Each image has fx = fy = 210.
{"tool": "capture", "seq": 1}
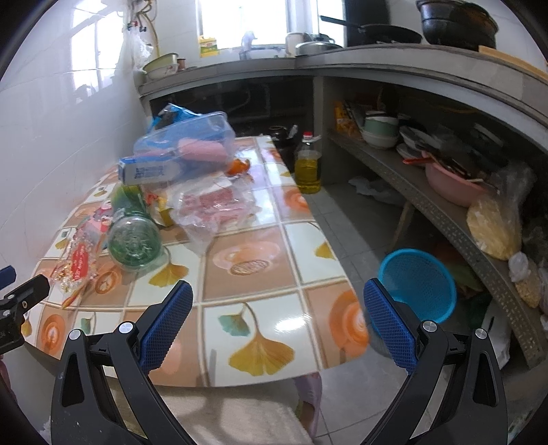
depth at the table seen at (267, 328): 0.162 metres.
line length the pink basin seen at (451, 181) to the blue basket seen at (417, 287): 0.360 metres.
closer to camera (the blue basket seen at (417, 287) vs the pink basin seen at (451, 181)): The pink basin.
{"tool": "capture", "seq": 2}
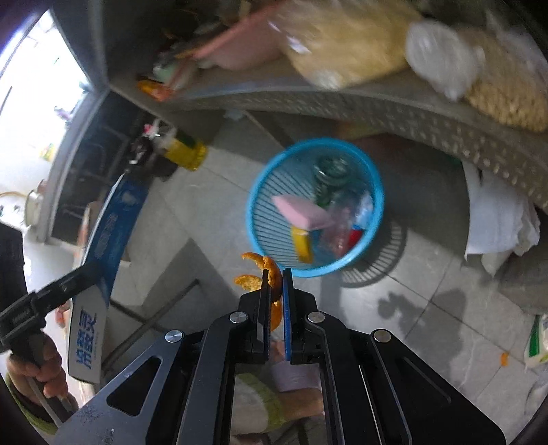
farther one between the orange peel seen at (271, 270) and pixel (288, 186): Pixel (288, 186).
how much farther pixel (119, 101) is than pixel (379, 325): 0.487 metres.
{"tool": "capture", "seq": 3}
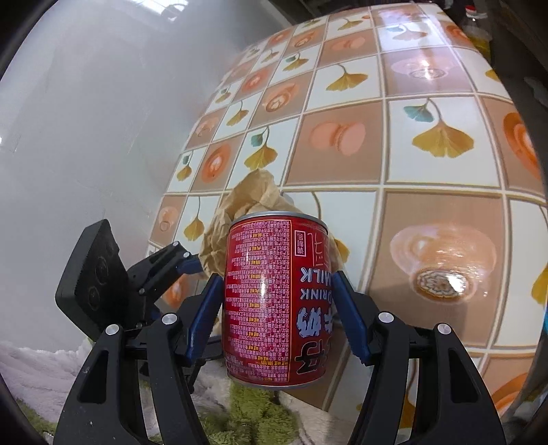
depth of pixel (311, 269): 0.099 metres.
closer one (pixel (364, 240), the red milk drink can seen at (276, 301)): The red milk drink can seen at (276, 301).
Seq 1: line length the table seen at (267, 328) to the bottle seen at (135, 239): 0.169 metres.
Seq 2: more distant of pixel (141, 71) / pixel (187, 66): Pixel (141, 71).
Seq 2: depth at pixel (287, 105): 0.290 metres.
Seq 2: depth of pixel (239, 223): 0.729 metres.
